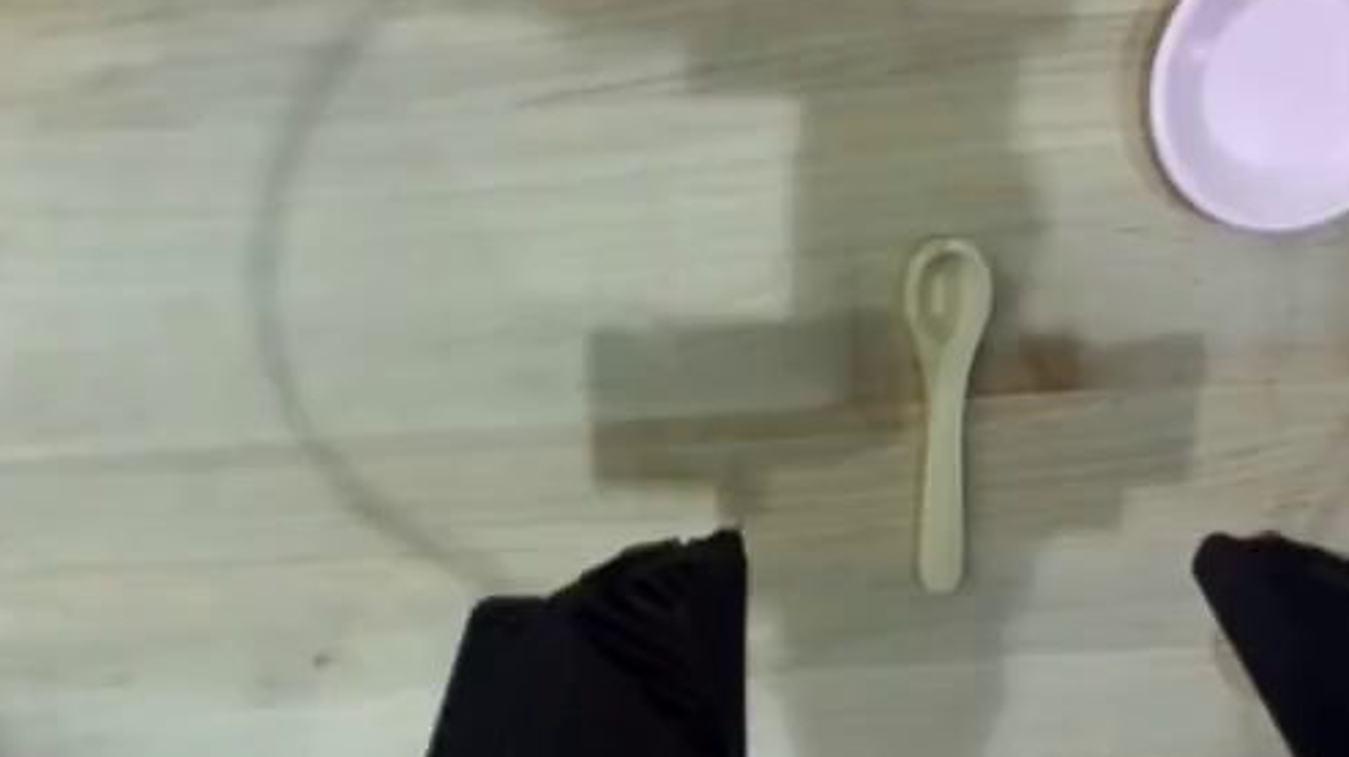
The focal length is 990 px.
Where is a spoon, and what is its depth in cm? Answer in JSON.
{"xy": [943, 408], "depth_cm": 30.4}
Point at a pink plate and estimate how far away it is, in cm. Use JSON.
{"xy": [1298, 99], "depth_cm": 27.7}
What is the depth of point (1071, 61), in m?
0.275
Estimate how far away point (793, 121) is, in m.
0.278
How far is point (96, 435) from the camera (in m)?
0.299
